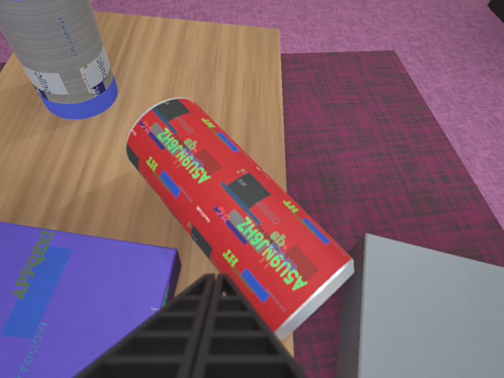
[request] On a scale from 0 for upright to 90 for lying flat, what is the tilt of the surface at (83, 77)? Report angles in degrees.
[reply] 0 deg
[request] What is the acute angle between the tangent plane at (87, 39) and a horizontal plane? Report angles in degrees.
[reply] 90 deg
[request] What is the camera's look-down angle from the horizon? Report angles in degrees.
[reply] 58 deg
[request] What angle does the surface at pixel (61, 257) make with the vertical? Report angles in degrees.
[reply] 90 deg
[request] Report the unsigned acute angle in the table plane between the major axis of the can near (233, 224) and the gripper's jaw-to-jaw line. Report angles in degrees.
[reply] 50 deg
